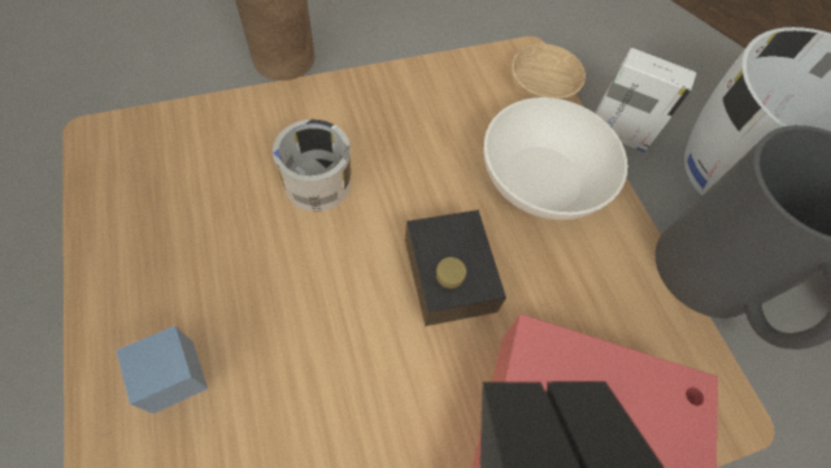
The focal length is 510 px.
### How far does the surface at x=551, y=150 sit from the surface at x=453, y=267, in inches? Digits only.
6.1

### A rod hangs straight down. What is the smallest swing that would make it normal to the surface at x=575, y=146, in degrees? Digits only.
46

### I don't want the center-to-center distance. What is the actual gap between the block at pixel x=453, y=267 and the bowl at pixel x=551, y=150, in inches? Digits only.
0.9

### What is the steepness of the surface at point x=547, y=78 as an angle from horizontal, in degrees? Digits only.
0

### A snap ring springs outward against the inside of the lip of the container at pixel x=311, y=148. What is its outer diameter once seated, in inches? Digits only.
1.8

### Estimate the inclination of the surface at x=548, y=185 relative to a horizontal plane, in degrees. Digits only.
0

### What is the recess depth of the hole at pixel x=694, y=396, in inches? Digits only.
0.4

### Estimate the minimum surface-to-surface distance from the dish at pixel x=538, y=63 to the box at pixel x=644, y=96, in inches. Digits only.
0.8

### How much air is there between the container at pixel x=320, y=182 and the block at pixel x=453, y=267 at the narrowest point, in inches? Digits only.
2.2

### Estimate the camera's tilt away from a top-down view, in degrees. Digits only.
28

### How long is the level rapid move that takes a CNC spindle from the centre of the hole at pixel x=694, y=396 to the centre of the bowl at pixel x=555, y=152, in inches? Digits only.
7.2

